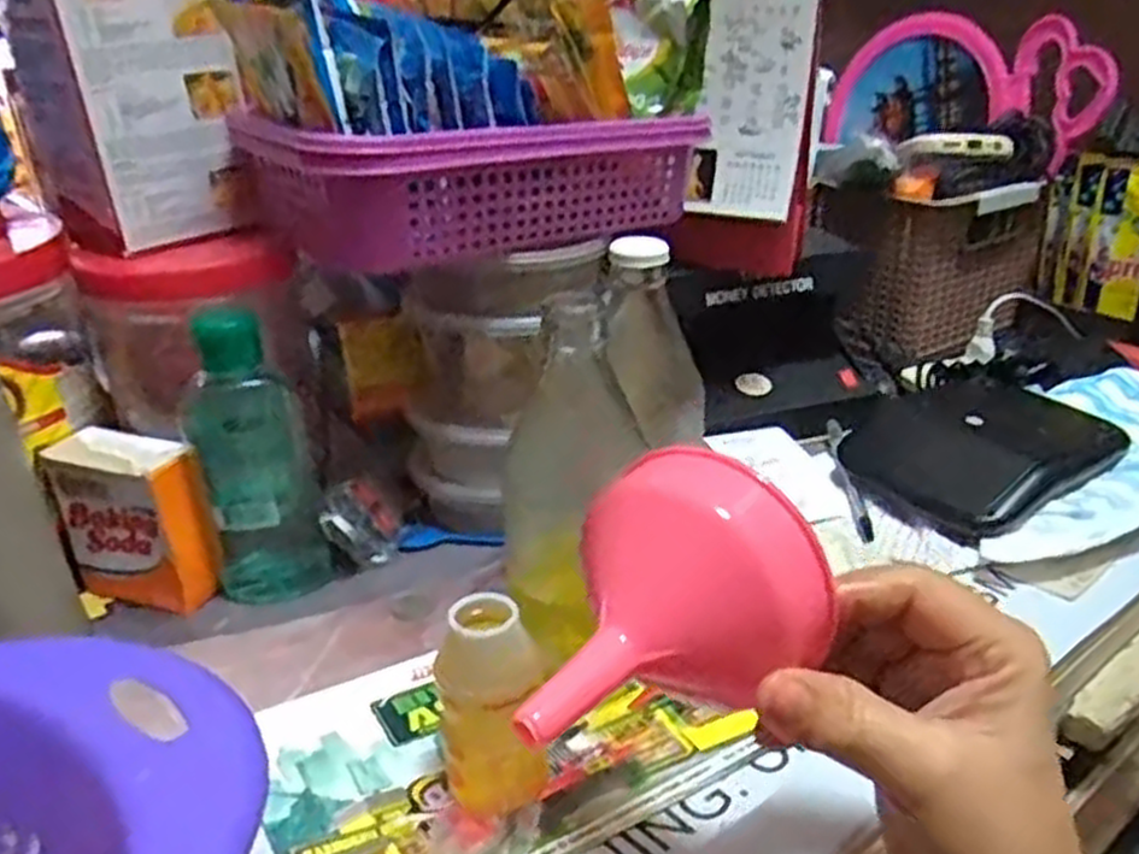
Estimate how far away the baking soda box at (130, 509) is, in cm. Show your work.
Edges: (130, 433), (130, 605)
Real size ≈ 8.5 cm
Size in the image = 605 - 433 = 172 px
Focal length ≈ 930 px
Distance = focal length * real size / size in the image = 930 * 8.5 / 172 = 46.0 cm
